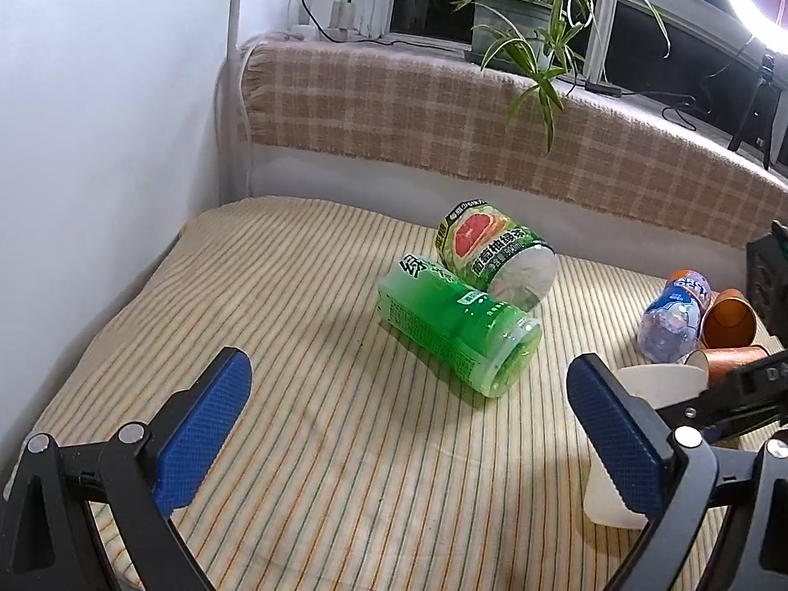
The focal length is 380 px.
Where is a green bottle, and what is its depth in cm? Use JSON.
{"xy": [458, 331], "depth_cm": 24.4}
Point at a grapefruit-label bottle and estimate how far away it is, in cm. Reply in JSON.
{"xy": [493, 250], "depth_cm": 29.4}
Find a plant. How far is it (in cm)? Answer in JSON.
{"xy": [520, 15], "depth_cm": 44.3}
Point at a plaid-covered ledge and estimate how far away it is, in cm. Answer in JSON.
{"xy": [465, 115], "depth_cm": 41.6}
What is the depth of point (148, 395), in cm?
20.3
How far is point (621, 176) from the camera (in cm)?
41.8
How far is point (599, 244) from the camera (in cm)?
47.3
